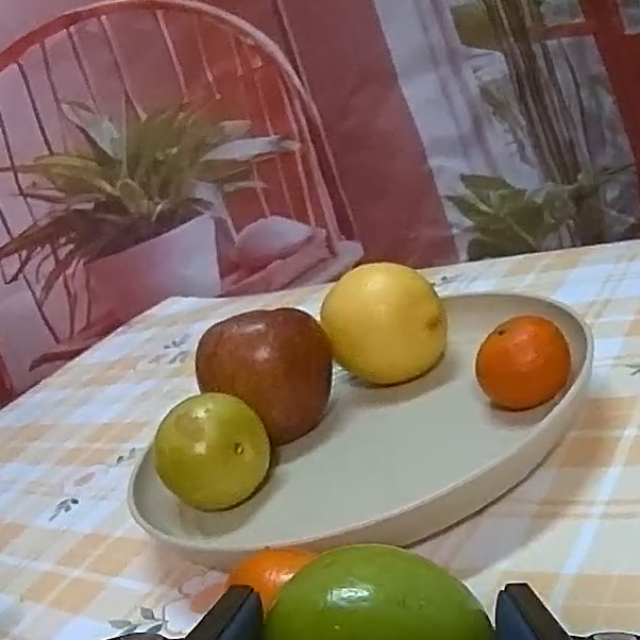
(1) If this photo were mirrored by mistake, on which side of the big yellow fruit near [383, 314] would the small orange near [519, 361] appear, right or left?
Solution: Left.
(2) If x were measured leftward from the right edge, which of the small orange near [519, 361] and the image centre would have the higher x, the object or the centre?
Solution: The centre.
